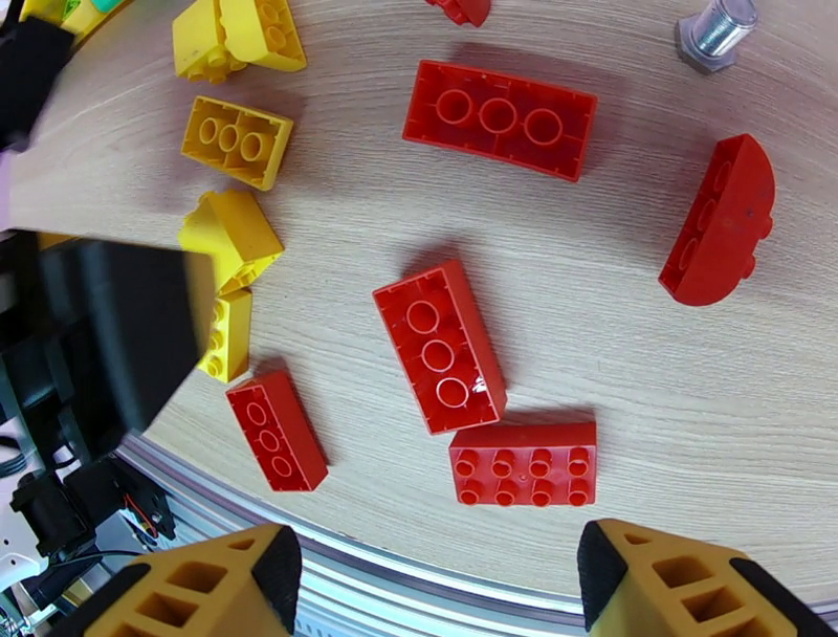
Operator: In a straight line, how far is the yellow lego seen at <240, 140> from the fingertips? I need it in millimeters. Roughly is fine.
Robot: 179 millimetres
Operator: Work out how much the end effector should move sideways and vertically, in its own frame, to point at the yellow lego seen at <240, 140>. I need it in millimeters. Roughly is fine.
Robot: Left by 89 millimetres, then up by 83 millimetres
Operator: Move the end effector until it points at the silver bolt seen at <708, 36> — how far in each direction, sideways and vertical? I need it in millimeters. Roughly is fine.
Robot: Right by 91 millimetres, then up by 129 millimetres
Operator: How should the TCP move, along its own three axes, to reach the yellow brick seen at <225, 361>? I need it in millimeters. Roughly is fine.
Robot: Left by 112 millimetres, then down by 28 millimetres, then forward by 125 millimetres
